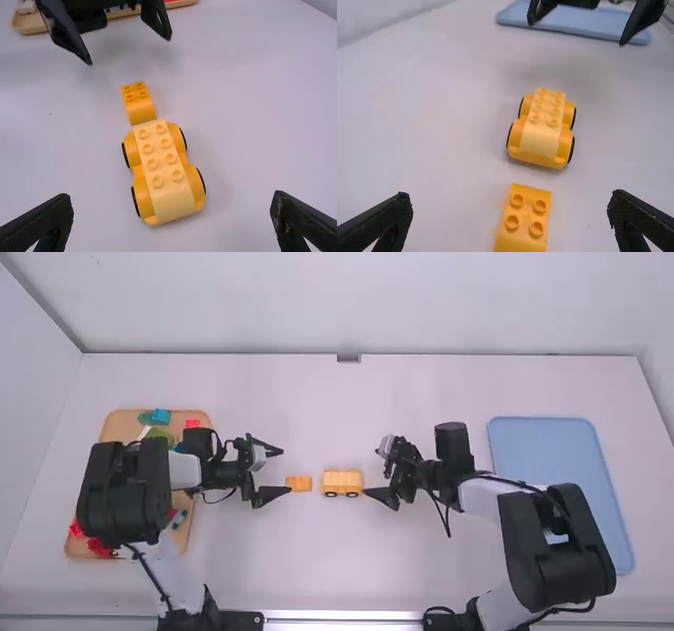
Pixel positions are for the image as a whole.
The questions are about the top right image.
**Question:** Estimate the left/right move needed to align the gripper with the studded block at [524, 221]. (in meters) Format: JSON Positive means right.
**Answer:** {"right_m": 0.01}

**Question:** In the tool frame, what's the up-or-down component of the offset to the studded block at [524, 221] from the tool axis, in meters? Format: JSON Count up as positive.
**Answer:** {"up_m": -0.04}

